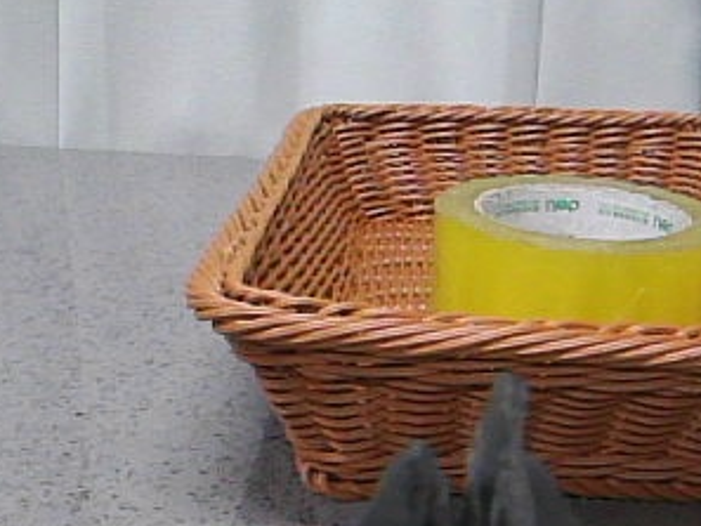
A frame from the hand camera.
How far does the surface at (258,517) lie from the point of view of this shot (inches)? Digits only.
13.4
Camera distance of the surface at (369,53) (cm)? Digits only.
77.4
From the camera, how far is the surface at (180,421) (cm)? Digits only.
40.1
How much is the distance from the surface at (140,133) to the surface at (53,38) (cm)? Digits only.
8.0
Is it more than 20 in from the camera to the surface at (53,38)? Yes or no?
yes
